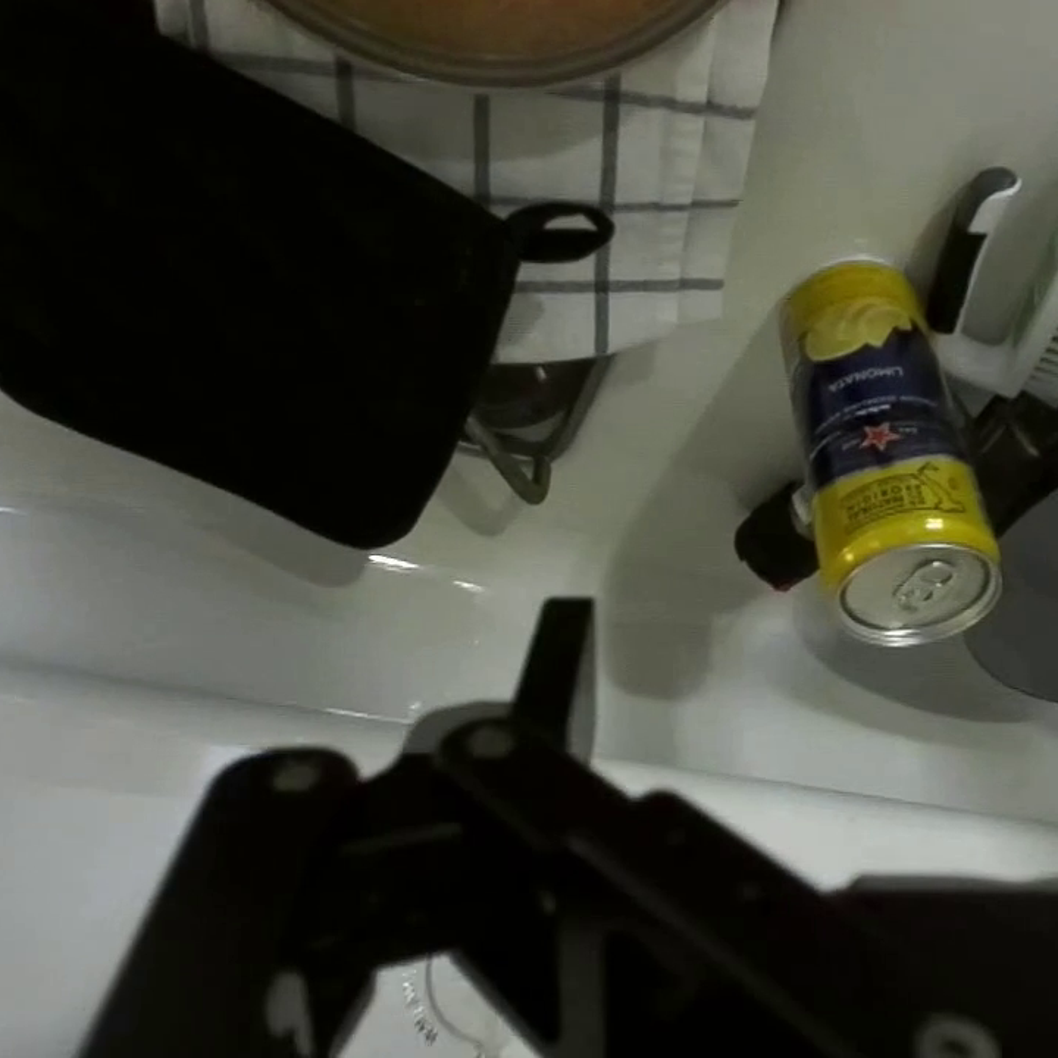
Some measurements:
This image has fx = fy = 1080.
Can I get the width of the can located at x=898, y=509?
2.1 in.

